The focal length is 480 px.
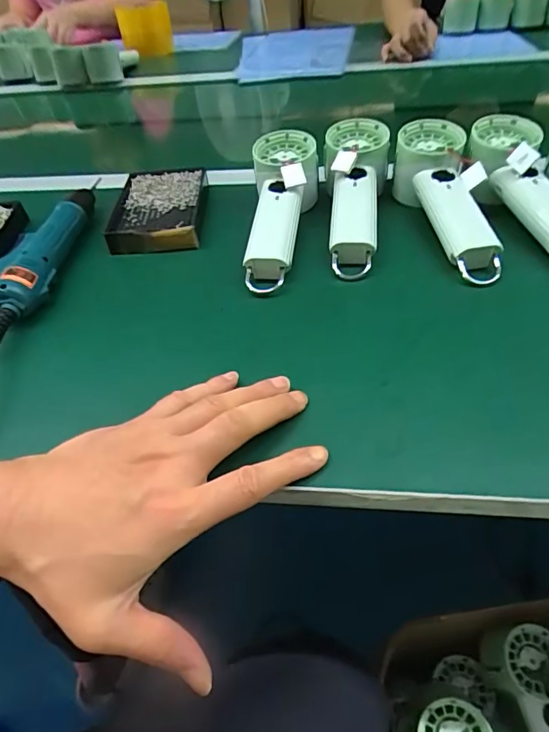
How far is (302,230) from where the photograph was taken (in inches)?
19.09

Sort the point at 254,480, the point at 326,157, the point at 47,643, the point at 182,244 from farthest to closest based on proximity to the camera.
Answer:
1. the point at 47,643
2. the point at 326,157
3. the point at 182,244
4. the point at 254,480

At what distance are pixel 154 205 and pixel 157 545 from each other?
39.1cm

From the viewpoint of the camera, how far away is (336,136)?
495 millimetres

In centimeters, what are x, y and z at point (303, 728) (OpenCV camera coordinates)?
(2.1, 25.6, 33.6)

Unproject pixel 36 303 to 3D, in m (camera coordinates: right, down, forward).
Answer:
(-0.209, -0.055, 0.418)

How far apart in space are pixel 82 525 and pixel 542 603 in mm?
501

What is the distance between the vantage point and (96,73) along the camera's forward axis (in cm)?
87.4

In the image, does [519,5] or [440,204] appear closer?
[440,204]

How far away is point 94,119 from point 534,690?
1080 mm

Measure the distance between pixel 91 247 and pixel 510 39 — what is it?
3.319 feet

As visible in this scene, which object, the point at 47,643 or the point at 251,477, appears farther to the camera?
the point at 47,643

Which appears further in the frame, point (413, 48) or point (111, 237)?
point (413, 48)

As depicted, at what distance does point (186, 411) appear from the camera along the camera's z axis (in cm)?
28.9

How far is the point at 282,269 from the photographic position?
414 mm

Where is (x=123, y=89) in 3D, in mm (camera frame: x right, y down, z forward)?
(-297, -546, 940)

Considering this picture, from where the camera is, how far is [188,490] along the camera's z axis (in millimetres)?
253

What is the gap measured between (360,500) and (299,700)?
0.19m

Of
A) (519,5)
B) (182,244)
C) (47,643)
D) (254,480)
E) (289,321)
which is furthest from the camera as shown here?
(519,5)

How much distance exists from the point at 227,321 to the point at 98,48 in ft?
2.43

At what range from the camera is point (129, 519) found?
0.24m

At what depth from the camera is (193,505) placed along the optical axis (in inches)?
9.77

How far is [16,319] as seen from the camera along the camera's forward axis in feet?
1.30
